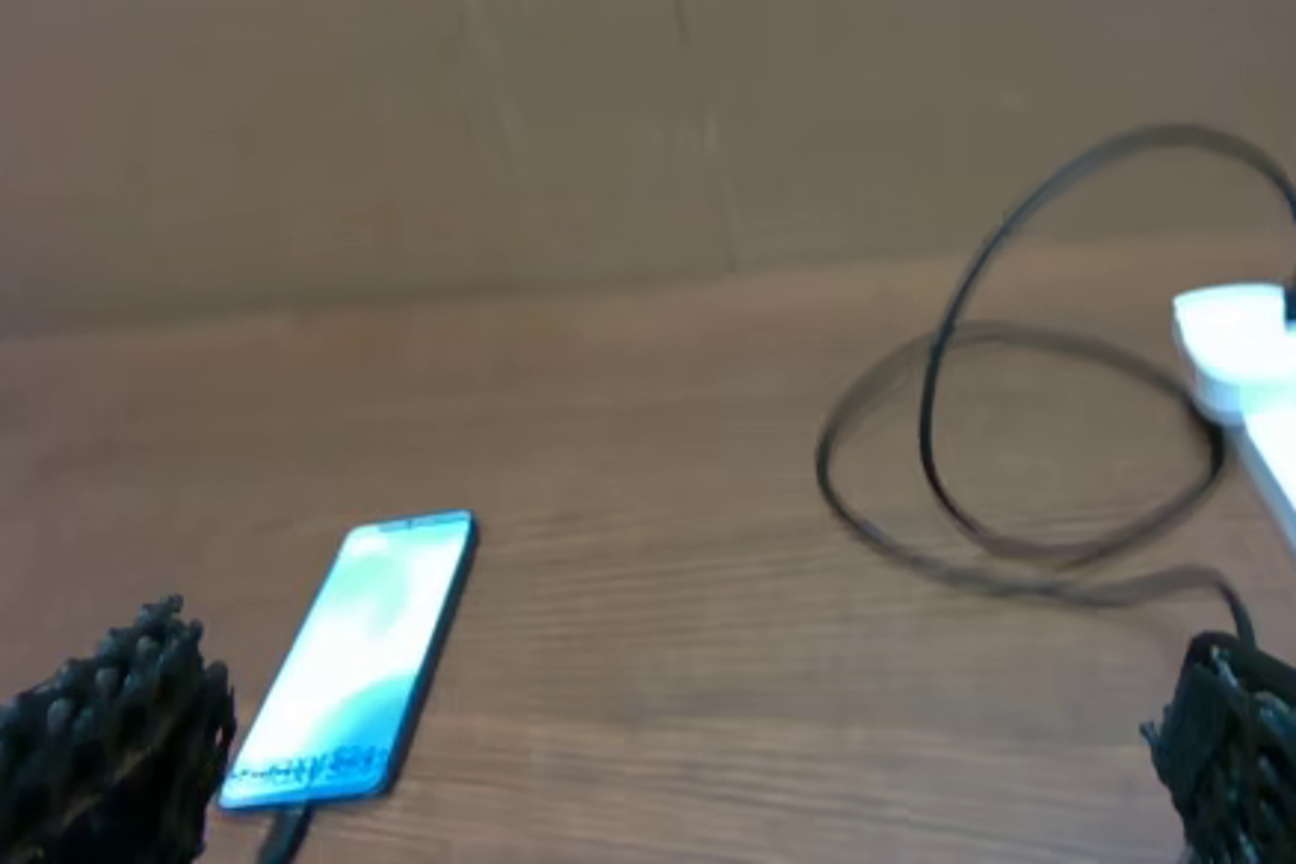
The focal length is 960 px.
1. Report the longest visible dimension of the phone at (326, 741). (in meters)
0.156 m
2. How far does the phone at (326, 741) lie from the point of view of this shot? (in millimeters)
393 mm
